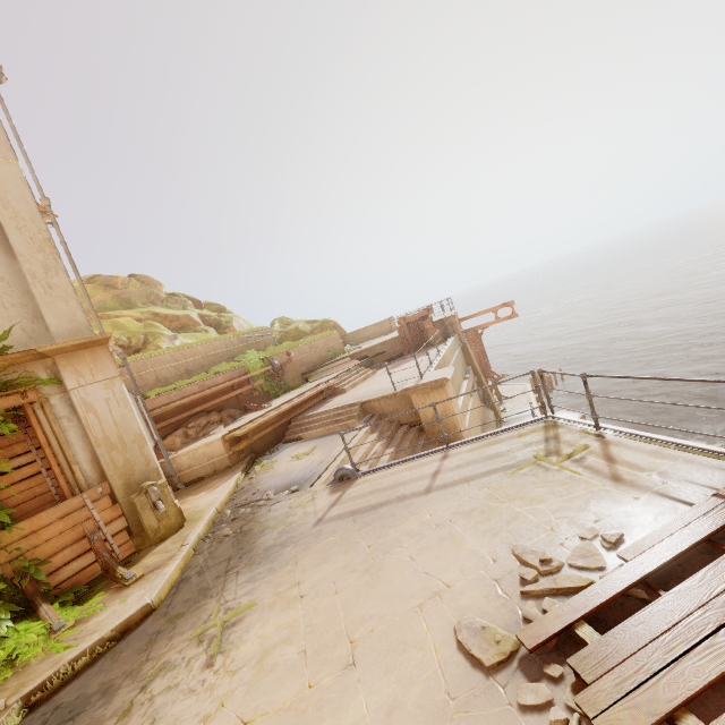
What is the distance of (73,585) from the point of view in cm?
667

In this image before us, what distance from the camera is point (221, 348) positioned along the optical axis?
17.1 metres

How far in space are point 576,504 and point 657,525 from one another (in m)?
0.85

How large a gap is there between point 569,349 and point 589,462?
41.8 meters

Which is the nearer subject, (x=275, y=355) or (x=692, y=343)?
(x=275, y=355)

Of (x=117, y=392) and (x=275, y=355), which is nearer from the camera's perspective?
(x=117, y=392)

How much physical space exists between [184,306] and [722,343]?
41.2 meters

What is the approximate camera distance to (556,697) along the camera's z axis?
262cm

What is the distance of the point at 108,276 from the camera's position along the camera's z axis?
25.2 m

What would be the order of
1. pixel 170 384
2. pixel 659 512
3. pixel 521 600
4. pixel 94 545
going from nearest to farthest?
pixel 521 600 → pixel 659 512 → pixel 94 545 → pixel 170 384

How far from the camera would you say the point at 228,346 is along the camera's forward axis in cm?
1752

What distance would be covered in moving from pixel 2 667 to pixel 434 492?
6.63 metres

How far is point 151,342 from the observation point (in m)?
18.3

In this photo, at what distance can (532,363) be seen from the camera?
136ft

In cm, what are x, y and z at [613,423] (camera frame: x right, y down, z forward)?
(1518, 367, 2194)

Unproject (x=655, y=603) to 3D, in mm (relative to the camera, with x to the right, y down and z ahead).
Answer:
(2343, 1926, 2900)

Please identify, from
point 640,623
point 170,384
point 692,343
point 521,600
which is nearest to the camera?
point 640,623

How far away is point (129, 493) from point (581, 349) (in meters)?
43.5

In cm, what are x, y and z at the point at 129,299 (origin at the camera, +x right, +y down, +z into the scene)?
(-1601, -433, 2494)

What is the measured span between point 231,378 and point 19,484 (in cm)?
898

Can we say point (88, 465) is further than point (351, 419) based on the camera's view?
No

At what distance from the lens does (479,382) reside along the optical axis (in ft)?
71.4

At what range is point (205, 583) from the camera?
577 cm
